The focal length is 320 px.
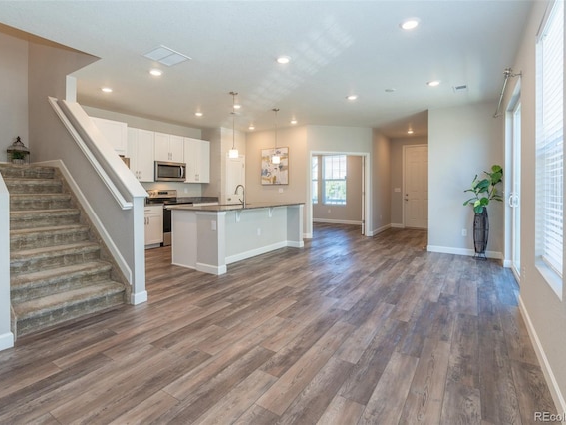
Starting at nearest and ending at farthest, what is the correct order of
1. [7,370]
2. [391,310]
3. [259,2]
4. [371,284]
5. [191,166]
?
[7,370]
[259,2]
[391,310]
[371,284]
[191,166]

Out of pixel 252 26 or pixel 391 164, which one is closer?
pixel 252 26

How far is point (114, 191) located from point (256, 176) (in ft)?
17.4

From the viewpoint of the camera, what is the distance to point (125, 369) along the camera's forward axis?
83.1 inches

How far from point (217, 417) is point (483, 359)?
1842 millimetres

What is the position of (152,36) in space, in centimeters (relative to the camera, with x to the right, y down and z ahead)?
(-131, -178, 322)

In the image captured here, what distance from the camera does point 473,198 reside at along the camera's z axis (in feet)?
18.6

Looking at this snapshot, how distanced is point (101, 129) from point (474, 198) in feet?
21.8

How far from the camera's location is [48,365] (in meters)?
2.15

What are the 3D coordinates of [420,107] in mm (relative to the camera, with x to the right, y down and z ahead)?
(2531, -1943, 5926)

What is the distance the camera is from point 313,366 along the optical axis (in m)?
2.16

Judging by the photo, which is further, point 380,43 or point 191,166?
point 191,166

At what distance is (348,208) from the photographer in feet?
34.7

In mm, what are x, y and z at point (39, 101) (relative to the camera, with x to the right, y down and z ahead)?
(-3550, -1620, 4623)

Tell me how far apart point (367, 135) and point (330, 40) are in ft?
15.9

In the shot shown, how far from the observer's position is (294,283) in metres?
4.02

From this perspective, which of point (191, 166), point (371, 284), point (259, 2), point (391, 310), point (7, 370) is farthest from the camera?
point (191, 166)

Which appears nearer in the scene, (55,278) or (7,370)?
(7,370)

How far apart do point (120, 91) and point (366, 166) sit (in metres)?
5.59

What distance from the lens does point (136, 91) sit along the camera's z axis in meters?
4.96

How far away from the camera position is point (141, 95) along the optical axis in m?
5.17

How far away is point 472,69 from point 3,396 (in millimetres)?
5439

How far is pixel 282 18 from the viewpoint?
2892 millimetres
